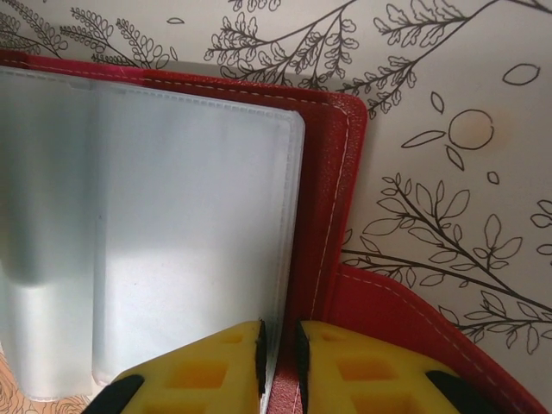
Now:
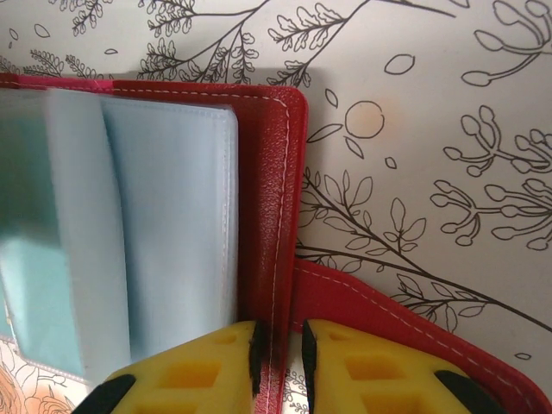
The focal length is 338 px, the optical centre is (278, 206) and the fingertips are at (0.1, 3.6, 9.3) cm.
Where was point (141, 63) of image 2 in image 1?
[212, 38]
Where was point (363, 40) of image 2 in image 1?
[484, 43]
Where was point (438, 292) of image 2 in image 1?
[523, 312]
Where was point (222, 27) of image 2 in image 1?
[318, 9]
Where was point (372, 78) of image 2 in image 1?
[487, 86]
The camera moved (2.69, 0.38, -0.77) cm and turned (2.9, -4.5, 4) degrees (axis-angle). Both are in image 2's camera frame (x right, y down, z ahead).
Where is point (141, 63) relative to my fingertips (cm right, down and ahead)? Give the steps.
Match in image 1: (212, 38)
Lens distortion: small
Without the rotation = (212, 38) rotated by (-2.9, 4.5, -4) degrees = (230, 65)
Shift in x = 230 - 141 = 89 px
Pixels from centre = 230 - 278 = -48 px
Depth = (focal length * move right - pixels from centre * move ahead) / shift = (338 * 2.69 - (-48) * (-0.77)) / 89 = (909.22 - 36.96) / 89 = 872.26 / 89 = 9.8 cm
Right of the camera = (x - centre x) * depth / focal length = (141 - 278) * 9.8 / 338 = -4.0 cm
Down from the camera = (y - centre y) * depth / focal length = (63 - 206) * 9.8 / 338 = -4.1 cm
From the fingertips = (right, down, depth) - fingertips = (-4.0, -4.1, 9.8) - (0.1, 3.6, 9.3) = (-4.1, -7.7, 0.5) cm
Between the fingers? no
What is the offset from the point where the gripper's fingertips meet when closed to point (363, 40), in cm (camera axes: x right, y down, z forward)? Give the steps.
Match in image 1: (484, 43)
Lens distortion: small
Without the rotation = (484, 43) rotated by (-2.9, 4.5, -4) degrees = (505, 41)
Shift in x = 505 - 363 = 142 px
Pixels from centre = 505 - 278 = 227 px
Depth = (focal length * move right - pixels from centre * move ahead) / shift = (338 * 2.69 - 227 * (-0.77)) / 142 = (909.22 - (-174.79)) / 142 = 1084.01 / 142 = 7.6 cm
Right of the camera = (x - centre x) * depth / focal length = (363 - 278) * 7.6 / 338 = 1.9 cm
Down from the camera = (y - centre y) * depth / focal length = (40 - 206) * 7.6 / 338 = -3.7 cm
From the fingertips = (right, down, depth) - fingertips = (1.9, -3.7, 7.6) - (0.1, 3.6, 9.3) = (1.8, -7.3, -1.7) cm
Between the fingers? no
